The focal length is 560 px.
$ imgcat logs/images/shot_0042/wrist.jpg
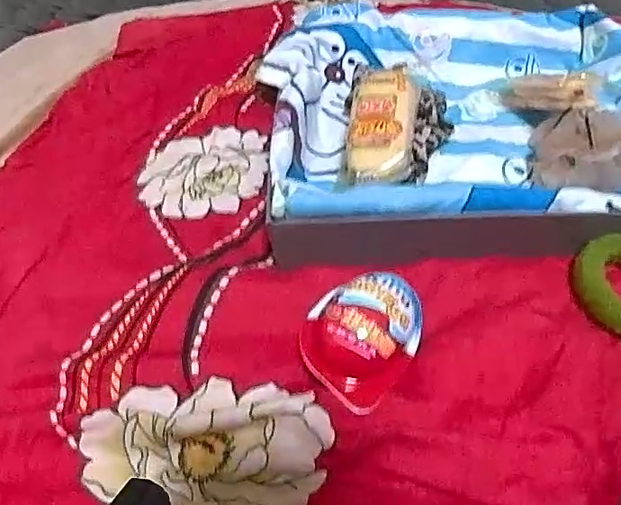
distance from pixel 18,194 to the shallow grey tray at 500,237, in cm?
Measured in 3D, the distance from pixel 18,194 to the shallow grey tray at 500,237 is 33 centimeters.
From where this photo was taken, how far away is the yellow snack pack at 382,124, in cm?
In camera coordinates, the yellow snack pack at 382,124 has a depth of 34 centimeters.
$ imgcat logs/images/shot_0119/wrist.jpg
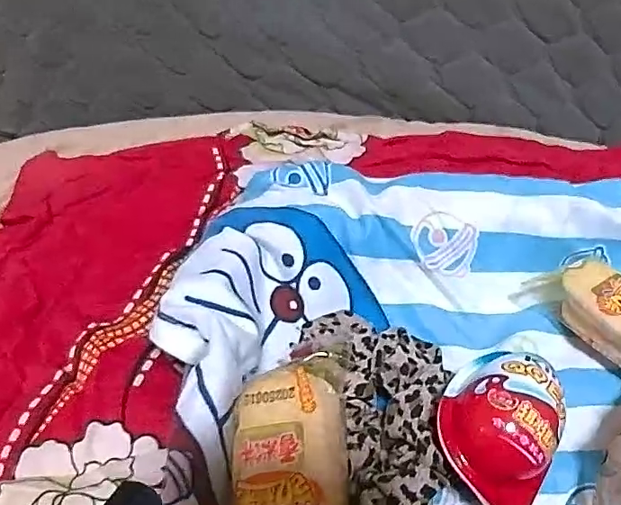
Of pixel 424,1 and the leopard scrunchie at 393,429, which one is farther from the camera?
As for the leopard scrunchie at 393,429 and pixel 424,1, the farther away is pixel 424,1.
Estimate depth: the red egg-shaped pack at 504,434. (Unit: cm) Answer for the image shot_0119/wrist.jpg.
The camera sees the red egg-shaped pack at 504,434 at a depth of 18 centimeters.
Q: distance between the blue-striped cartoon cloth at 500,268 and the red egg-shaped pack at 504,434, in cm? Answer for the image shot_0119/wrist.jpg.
From the blue-striped cartoon cloth at 500,268 to the red egg-shaped pack at 504,434 it is 12 centimeters.
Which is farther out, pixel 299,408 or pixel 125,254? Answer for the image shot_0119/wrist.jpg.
For pixel 299,408 versus pixel 125,254, the deeper object is pixel 125,254.
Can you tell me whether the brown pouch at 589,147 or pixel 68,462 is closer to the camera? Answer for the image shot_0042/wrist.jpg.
When the brown pouch at 589,147 and pixel 68,462 are compared by distance to the camera, the closer is pixel 68,462.
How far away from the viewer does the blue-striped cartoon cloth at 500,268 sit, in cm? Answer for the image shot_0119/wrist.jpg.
The picture puts the blue-striped cartoon cloth at 500,268 at a depth of 28 centimeters.
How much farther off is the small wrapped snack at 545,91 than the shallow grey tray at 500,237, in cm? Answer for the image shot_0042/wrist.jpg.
The additional distance from the camera to the small wrapped snack at 545,91, beyond the shallow grey tray at 500,237, is 7 centimeters.
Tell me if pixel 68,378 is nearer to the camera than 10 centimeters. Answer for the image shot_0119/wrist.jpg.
no
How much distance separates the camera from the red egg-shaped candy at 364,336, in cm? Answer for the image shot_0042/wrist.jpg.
In camera coordinates, the red egg-shaped candy at 364,336 has a depth of 25 centimeters.
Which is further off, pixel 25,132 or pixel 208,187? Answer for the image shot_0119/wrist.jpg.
Comparing pixel 208,187 and pixel 25,132, the more distant object is pixel 25,132.
